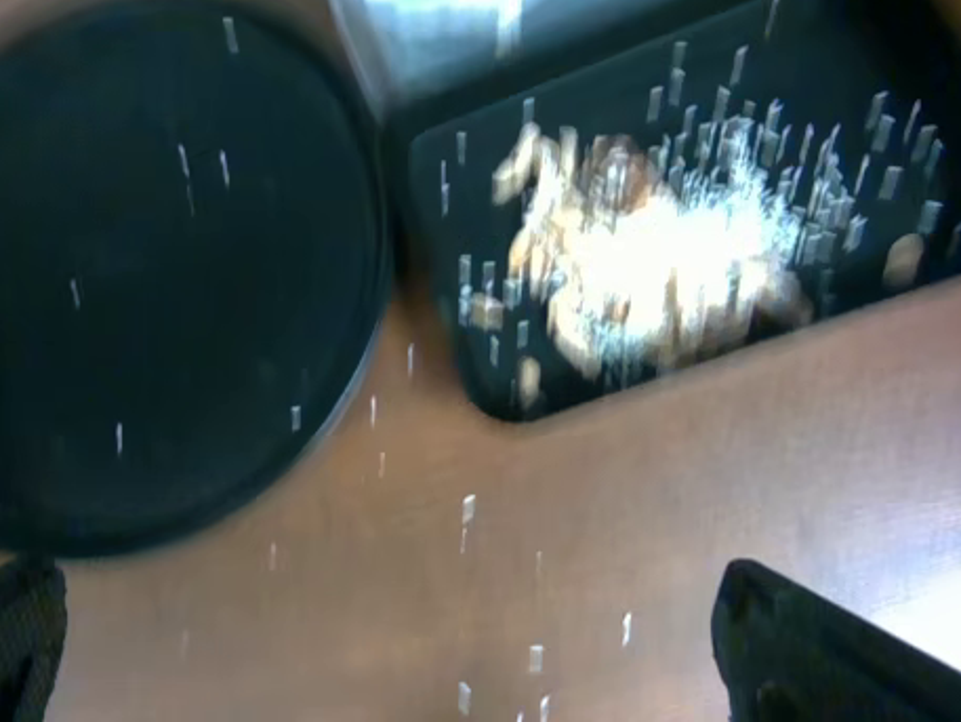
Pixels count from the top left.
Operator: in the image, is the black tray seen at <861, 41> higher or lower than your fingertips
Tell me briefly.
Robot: The black tray seen at <861, 41> is higher in the image.
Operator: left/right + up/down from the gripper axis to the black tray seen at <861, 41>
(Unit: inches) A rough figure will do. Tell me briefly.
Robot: Translate 10 inches right and 3 inches up.
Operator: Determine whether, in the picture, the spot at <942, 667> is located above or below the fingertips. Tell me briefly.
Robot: The spot at <942, 667> appears below the fingertips in the picture.
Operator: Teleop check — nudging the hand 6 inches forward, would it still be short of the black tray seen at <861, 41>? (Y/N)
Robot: Y
